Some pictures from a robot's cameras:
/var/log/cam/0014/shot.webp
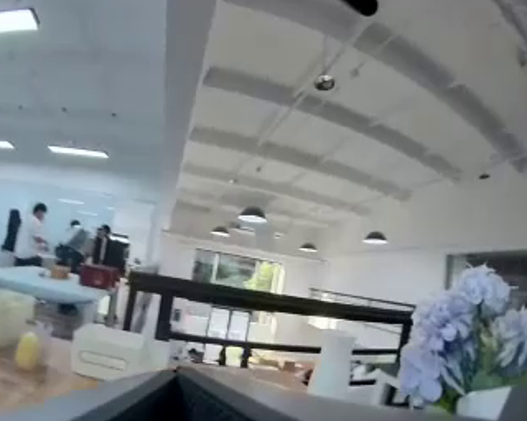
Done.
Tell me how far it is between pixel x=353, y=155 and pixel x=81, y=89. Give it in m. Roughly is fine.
5.3 meters

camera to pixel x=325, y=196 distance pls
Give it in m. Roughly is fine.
7.0 meters

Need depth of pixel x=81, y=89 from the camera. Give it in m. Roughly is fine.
3.4 meters

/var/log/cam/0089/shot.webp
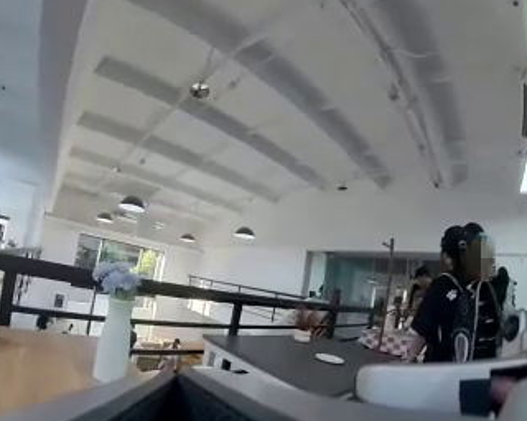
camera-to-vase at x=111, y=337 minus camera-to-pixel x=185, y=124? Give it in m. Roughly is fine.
-3.9 meters

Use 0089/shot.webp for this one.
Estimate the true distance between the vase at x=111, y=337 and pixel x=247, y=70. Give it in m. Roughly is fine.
3.1 meters

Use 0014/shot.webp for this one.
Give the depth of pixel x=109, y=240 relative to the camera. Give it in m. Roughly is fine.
2.9 meters

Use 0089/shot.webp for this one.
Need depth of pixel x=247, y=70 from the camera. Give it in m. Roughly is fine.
2.9 meters

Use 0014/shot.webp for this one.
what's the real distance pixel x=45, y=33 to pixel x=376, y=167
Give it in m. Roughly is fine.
6.4 meters

